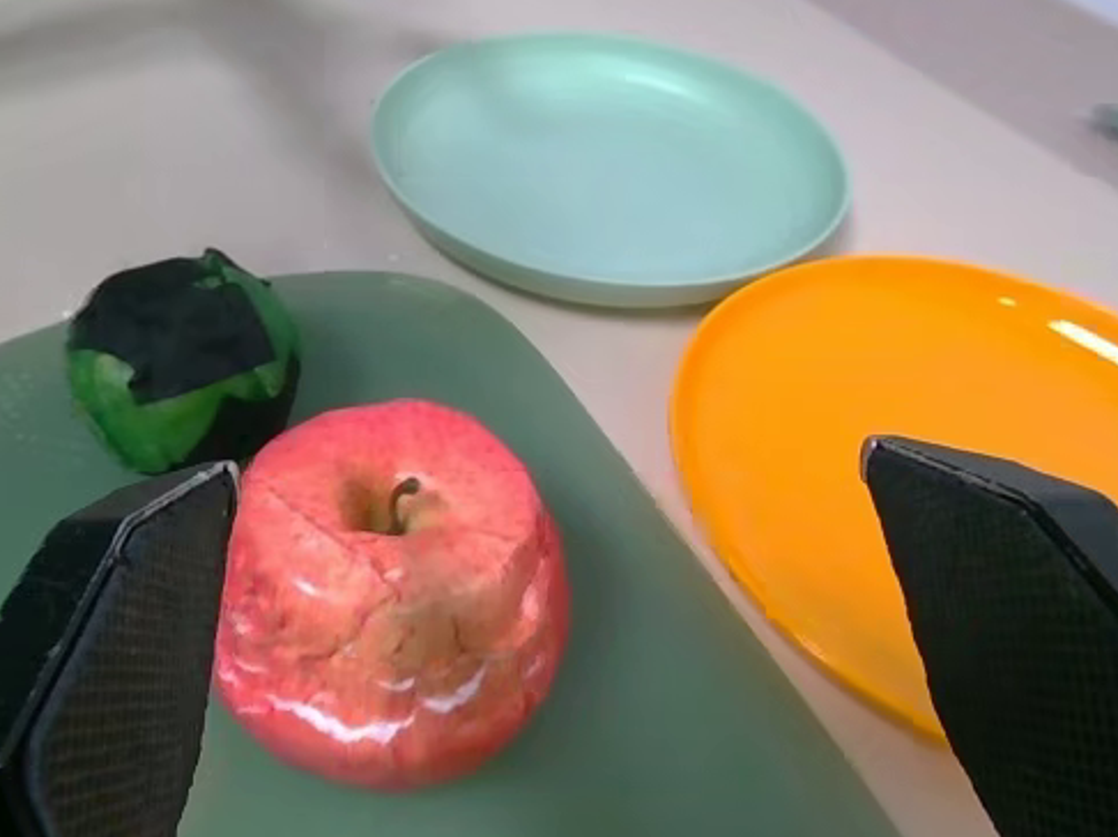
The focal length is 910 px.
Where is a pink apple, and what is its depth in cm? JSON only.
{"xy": [392, 635], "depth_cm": 16.3}
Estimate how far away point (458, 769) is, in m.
0.179
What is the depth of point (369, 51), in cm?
45.6
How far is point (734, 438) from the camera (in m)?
0.282
